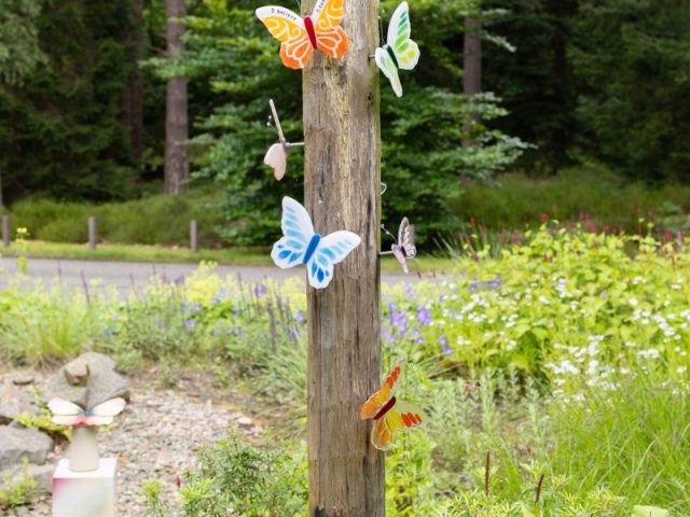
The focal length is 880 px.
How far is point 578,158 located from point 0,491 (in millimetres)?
22141

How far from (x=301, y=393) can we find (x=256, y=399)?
464mm

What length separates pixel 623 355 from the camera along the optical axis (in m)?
4.93

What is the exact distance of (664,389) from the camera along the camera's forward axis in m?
3.85

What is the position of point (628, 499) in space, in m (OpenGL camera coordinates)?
(1.03, -0.88, -3.21)

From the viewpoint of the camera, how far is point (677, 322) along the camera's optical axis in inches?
212

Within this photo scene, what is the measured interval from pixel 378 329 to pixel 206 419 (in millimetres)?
2799

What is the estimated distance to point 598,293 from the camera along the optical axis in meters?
6.09

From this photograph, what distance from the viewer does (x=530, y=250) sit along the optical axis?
6.41 metres

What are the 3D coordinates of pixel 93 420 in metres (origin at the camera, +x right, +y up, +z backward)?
(-0.85, -0.55, -3.00)

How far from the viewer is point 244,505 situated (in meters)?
3.04

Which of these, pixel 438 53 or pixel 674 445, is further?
pixel 438 53

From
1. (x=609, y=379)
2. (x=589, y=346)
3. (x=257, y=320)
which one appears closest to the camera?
(x=609, y=379)

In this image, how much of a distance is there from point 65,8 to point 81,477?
22.6 meters

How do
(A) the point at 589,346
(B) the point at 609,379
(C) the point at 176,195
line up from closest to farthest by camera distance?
(B) the point at 609,379 → (A) the point at 589,346 → (C) the point at 176,195

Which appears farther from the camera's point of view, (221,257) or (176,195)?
(176,195)

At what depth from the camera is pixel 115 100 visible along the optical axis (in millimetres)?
24766

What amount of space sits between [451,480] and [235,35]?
1276 centimetres

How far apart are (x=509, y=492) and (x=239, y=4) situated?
61.9 feet

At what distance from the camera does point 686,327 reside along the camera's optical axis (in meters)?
5.12

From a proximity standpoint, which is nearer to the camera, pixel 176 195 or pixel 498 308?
pixel 498 308

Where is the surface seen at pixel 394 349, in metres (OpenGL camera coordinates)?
(0.29, -0.54, -5.19)

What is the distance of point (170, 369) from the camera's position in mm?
5980
